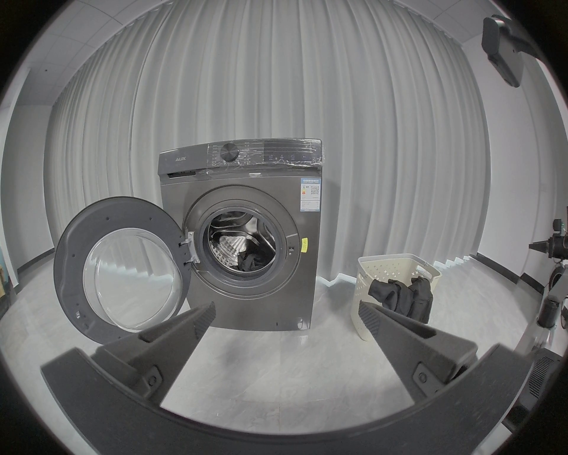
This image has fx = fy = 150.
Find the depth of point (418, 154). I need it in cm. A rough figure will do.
Close to 81 centimeters.
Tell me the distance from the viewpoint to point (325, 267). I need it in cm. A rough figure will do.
109 centimeters, roughly.
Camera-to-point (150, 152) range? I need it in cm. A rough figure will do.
The camera is 78 centimeters from point (150, 152).
